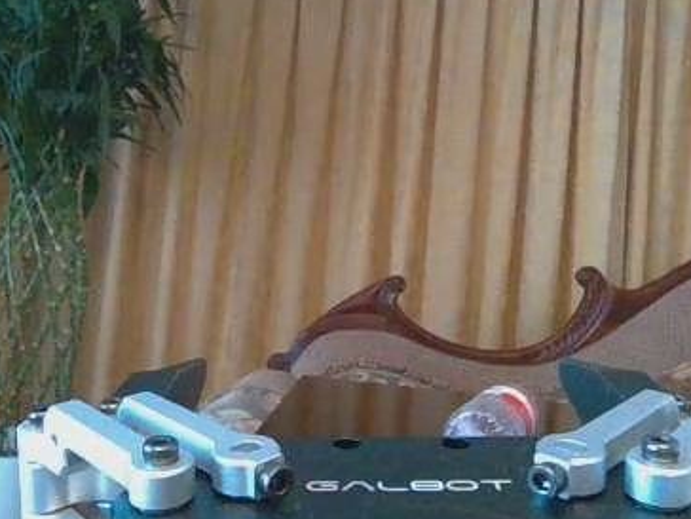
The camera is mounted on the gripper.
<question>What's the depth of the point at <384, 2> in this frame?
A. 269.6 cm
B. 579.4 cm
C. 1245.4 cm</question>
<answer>A</answer>
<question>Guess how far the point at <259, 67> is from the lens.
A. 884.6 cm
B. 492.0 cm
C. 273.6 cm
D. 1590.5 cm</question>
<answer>C</answer>
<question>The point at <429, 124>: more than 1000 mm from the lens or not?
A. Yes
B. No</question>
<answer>A</answer>
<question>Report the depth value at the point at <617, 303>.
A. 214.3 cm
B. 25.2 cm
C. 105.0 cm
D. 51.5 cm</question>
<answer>A</answer>
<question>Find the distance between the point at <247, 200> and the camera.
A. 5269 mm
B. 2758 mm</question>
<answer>B</answer>
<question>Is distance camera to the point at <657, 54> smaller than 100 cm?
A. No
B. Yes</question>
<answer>A</answer>
